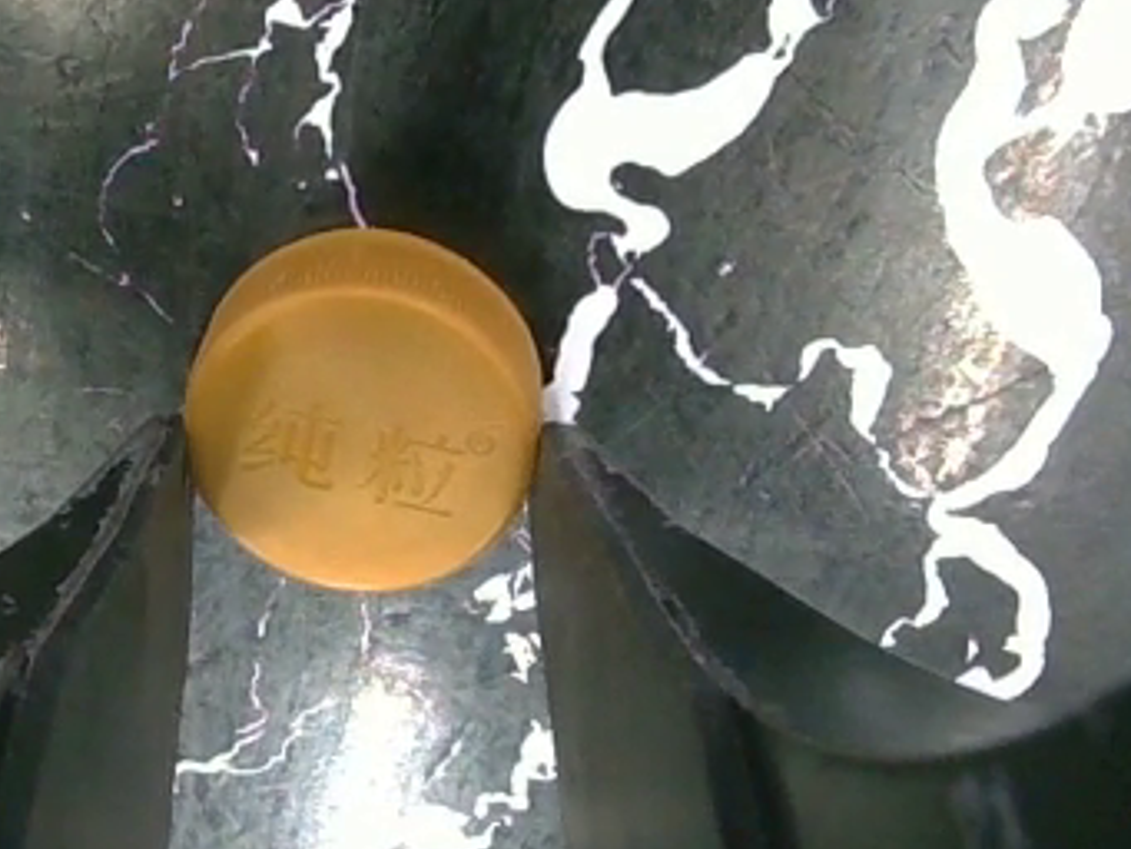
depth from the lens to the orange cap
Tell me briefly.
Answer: Roughly 131 mm from the viewpoint.
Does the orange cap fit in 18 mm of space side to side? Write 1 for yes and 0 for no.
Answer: 0
